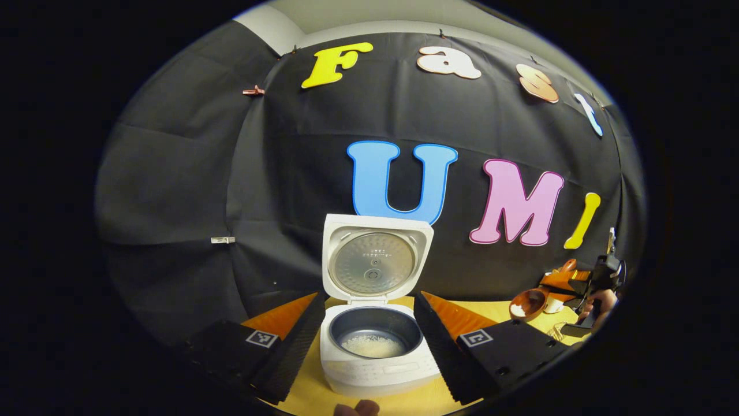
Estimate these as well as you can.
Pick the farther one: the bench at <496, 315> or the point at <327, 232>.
the bench at <496, 315>
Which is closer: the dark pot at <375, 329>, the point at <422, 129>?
the dark pot at <375, 329>
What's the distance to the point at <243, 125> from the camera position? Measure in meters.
0.573 meters
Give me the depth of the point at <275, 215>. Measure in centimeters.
70.0 centimeters
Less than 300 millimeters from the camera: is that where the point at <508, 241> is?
nope
